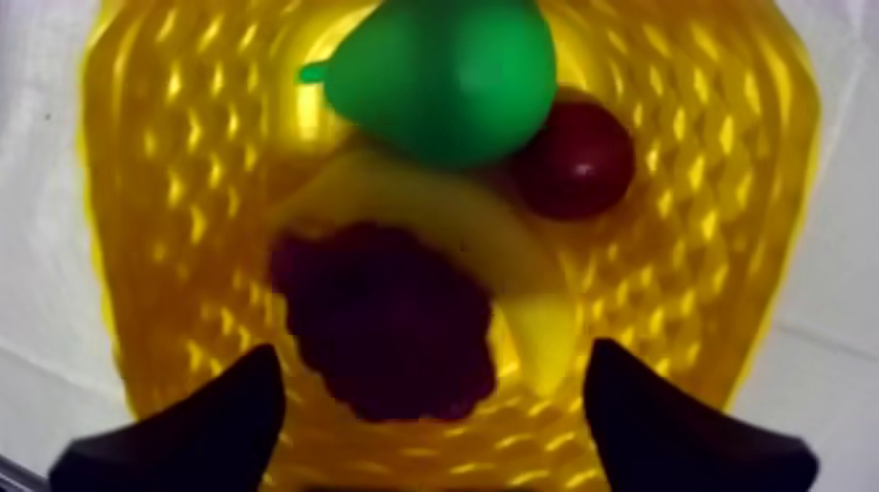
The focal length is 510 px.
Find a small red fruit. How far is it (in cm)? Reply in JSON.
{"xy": [577, 157], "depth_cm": 16.4}
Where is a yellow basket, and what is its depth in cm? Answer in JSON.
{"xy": [144, 262], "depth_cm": 11.5}
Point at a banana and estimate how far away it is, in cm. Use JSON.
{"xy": [523, 301], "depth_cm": 19.0}
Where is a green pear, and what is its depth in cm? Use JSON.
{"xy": [438, 73], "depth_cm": 13.4}
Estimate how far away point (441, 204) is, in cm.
17.3
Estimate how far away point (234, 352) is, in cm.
16.8
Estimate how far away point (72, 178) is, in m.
0.187
